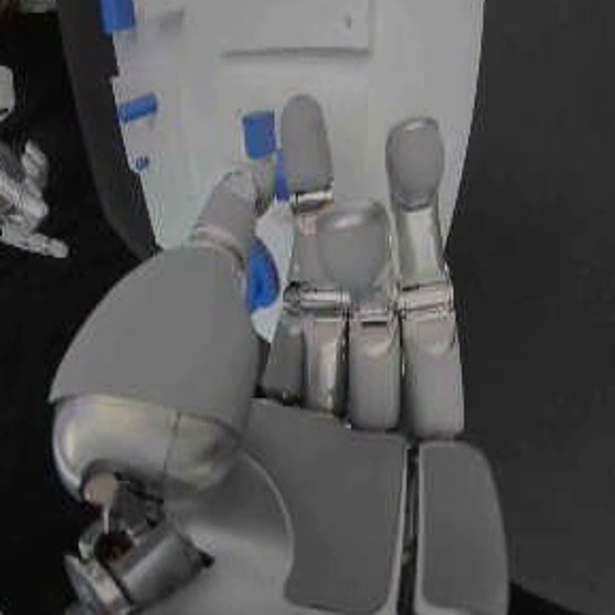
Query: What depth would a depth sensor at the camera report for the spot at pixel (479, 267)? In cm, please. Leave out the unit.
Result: 14.3
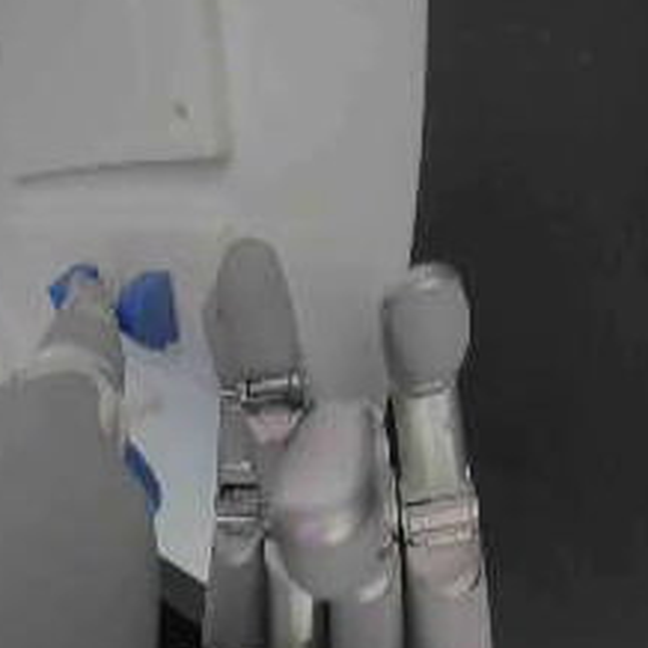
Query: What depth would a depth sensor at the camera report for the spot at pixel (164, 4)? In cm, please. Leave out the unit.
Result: 8.7
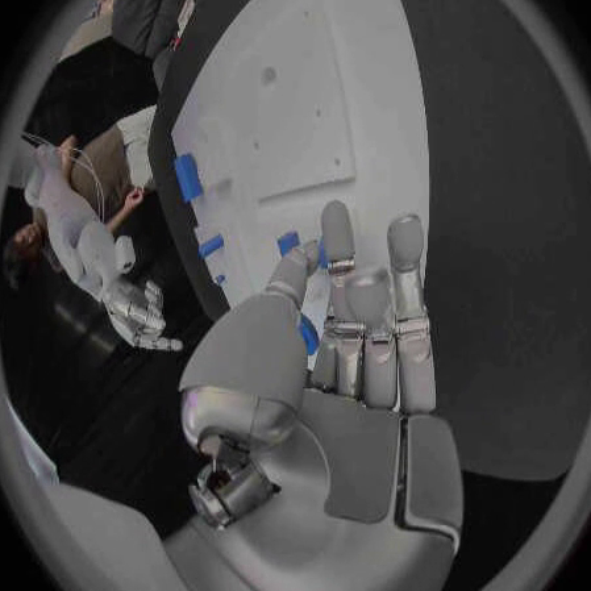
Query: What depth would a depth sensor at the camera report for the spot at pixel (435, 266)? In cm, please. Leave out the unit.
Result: 10.5
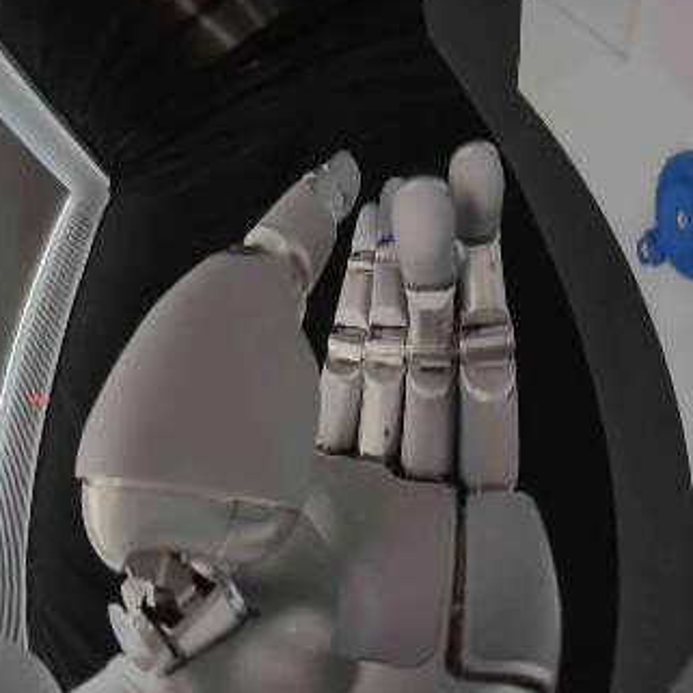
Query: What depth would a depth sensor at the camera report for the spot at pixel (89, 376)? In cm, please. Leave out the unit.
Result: 92.1
